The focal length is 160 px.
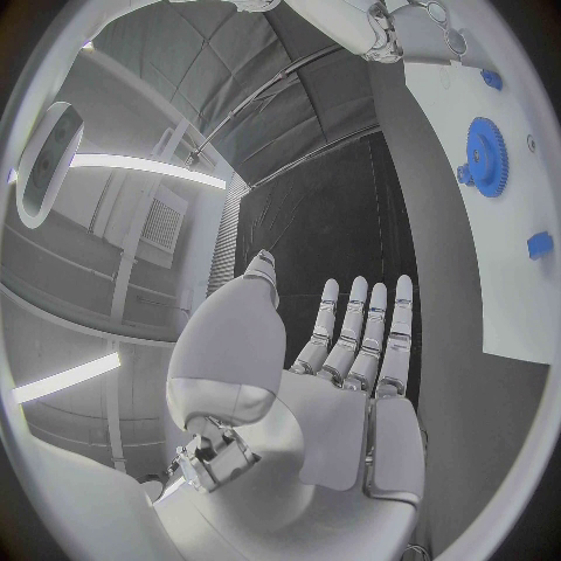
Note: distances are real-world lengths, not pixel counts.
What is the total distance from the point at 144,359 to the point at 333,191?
2.770 meters

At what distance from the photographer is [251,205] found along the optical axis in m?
1.392

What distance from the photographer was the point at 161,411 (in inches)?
73.66

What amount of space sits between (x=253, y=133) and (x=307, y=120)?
1.375 ft

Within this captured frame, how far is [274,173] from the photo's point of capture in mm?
1350

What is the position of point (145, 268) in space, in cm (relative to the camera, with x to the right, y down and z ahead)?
(-201.9, -15.7, 184.3)

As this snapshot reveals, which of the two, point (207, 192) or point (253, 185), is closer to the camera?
point (253, 185)

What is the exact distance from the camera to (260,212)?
1.294 m

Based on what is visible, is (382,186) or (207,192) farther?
(207,192)

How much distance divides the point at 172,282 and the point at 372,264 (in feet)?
8.796

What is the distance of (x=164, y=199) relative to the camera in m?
1.859

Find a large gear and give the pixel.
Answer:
[485,149]

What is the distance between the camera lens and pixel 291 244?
1.021 metres

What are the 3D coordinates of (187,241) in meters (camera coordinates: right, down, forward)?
(-1.570, -0.533, 2.340)

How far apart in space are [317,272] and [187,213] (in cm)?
241.1

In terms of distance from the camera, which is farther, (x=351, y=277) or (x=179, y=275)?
(x=179, y=275)

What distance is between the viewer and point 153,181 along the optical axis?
1.427 m

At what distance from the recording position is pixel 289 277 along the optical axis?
3.296 ft
